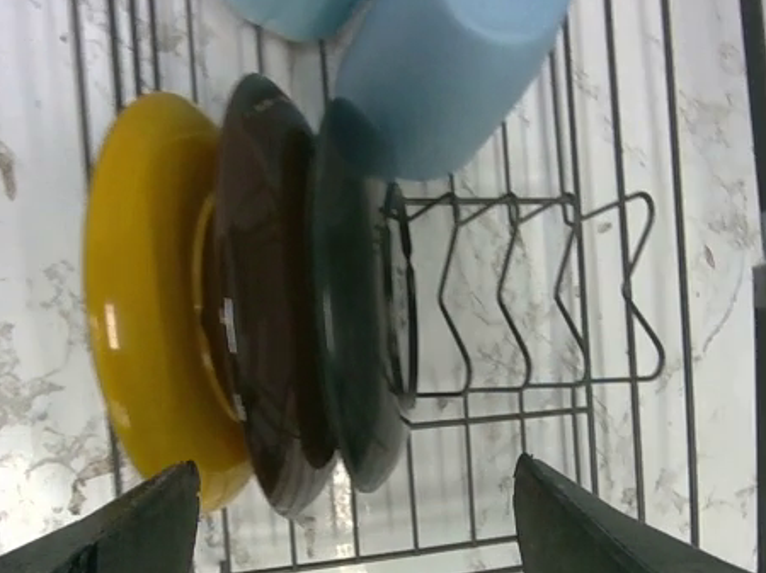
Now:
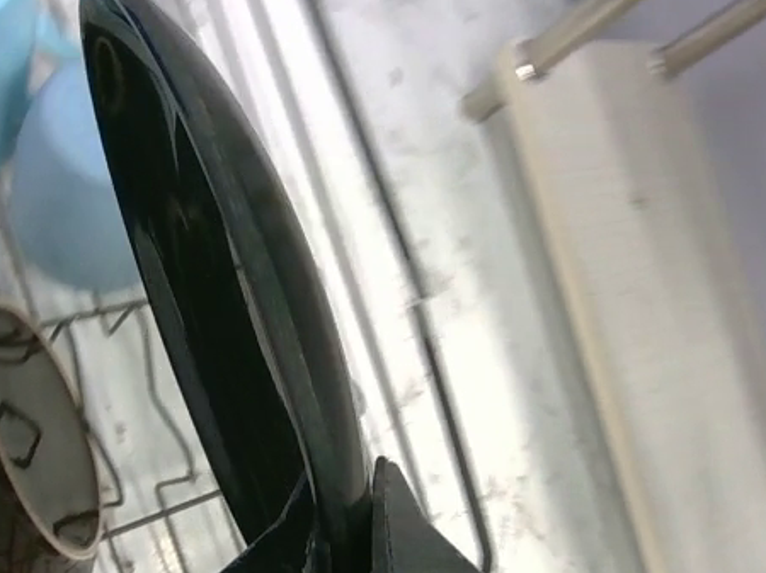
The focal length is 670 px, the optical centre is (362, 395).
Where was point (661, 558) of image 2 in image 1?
out of view
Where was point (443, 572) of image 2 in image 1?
on the gripper
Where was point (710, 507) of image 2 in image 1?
out of view
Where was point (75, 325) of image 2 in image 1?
hidden
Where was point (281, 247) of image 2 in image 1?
moved
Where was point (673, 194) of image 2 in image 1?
out of view
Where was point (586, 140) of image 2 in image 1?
out of view
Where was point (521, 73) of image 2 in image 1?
out of view
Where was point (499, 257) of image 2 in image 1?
out of view
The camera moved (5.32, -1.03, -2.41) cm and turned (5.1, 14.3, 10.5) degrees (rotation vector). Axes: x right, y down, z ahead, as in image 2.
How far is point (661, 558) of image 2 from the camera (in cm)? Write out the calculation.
Same point in image 1: out of view, so can't triangulate
Depth ≈ 45.9 cm
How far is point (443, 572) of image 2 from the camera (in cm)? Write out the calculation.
Same point in image 1: it moves with the camera, so can't triangulate
Depth ≈ 8.5 cm
